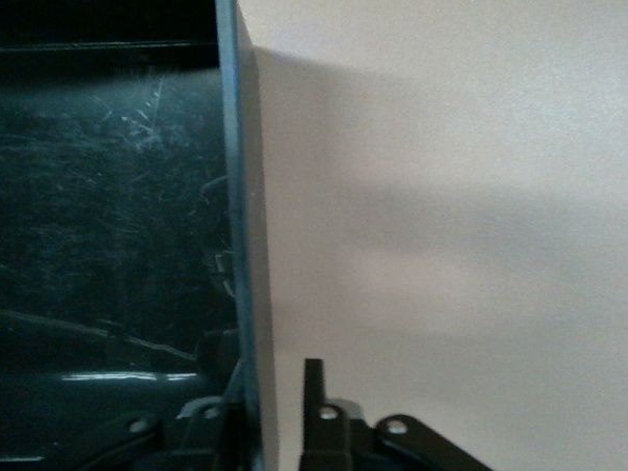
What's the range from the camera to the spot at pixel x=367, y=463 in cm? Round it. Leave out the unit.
11
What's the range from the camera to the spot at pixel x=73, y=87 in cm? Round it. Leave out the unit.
18
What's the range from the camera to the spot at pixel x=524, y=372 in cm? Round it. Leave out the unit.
23
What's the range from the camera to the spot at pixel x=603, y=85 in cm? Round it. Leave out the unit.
19
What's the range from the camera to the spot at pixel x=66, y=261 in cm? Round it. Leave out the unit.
20
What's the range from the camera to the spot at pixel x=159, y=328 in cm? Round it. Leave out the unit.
20
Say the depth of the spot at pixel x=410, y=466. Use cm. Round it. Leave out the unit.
10
